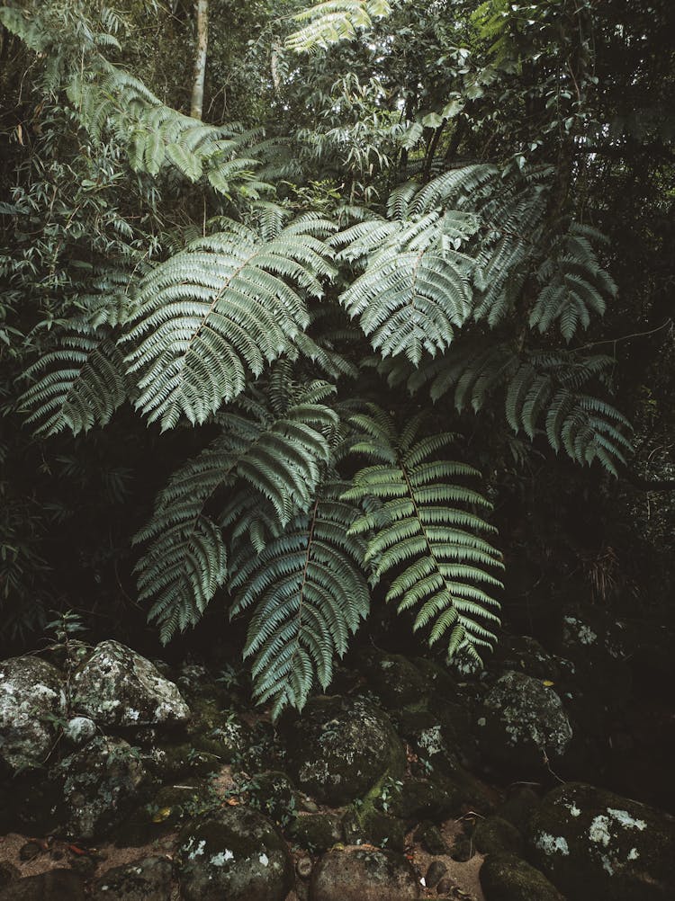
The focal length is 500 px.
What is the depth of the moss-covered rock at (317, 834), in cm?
210.0
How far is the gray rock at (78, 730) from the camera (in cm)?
199.9
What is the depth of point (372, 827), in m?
2.191
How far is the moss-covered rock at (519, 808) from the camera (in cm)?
243.8
